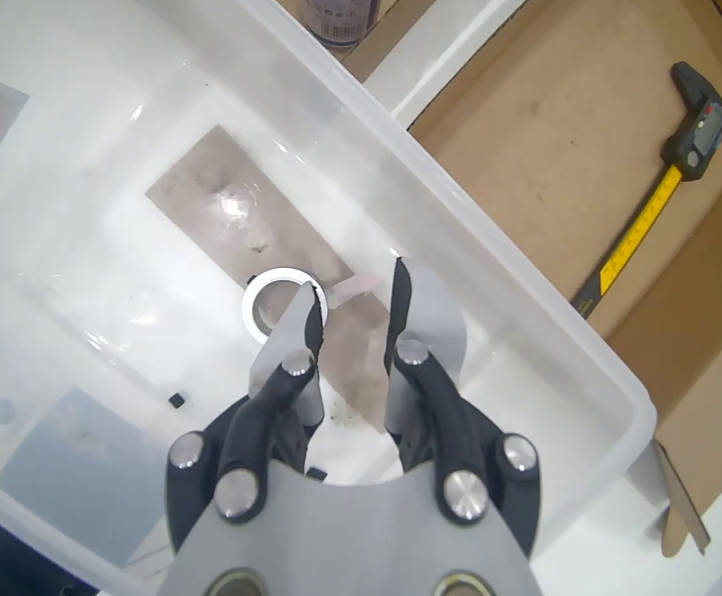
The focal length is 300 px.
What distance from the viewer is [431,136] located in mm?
181

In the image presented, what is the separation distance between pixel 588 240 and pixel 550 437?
0.497ft

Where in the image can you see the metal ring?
(269, 304)

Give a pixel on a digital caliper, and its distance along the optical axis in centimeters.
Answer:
[638,221], 20.2 centimeters

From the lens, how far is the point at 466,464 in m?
0.062

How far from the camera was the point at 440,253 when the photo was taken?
193 mm

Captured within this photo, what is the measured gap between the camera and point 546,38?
178mm

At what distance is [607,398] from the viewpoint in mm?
128

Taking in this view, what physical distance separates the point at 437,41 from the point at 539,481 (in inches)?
8.74

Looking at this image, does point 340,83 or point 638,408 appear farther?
point 638,408

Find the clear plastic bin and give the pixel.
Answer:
(472, 221)

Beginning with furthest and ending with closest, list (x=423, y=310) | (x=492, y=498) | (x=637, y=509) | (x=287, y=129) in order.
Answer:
1. (x=637, y=509)
2. (x=287, y=129)
3. (x=423, y=310)
4. (x=492, y=498)

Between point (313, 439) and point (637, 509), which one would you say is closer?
point (313, 439)

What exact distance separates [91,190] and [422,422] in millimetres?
212

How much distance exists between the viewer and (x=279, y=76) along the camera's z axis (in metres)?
0.102

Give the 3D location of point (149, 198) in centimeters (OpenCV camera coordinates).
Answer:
(-12.2, -5.7, 16.7)

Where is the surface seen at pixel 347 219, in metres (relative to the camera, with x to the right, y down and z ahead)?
(-0.007, -0.048, 0.182)

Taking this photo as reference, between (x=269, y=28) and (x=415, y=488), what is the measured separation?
12.2 centimetres

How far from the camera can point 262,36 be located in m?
0.085

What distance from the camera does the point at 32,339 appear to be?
6.75 inches
